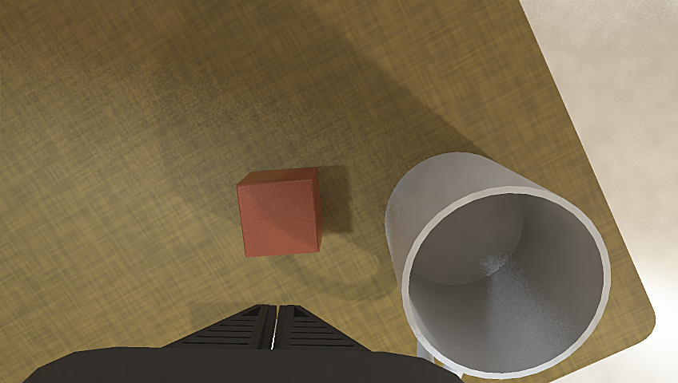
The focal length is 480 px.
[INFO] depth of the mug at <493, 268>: 30.7 centimeters
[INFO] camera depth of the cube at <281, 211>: 26.2 centimeters
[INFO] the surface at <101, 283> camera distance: 31.9 centimeters
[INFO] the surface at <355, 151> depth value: 29.6 centimeters
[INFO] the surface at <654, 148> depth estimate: 29.4 centimeters
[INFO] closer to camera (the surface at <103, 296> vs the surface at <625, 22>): the surface at <625, 22>
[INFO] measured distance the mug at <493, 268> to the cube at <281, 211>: 14.2 centimeters
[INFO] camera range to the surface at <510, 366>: 22.0 centimeters
